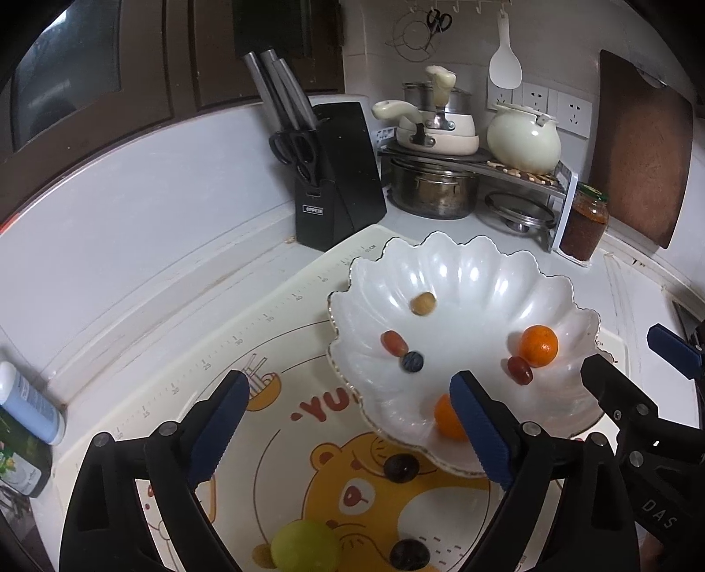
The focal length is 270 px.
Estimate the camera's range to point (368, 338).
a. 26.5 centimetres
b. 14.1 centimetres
a.
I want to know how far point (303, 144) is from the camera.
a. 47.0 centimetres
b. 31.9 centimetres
b.
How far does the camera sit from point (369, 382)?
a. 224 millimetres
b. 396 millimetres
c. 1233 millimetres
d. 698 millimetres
a.
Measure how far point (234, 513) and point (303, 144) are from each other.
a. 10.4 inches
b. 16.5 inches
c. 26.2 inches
b.
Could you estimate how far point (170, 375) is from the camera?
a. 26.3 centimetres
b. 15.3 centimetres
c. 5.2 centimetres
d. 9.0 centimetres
a.
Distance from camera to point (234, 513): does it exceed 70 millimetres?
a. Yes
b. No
a.
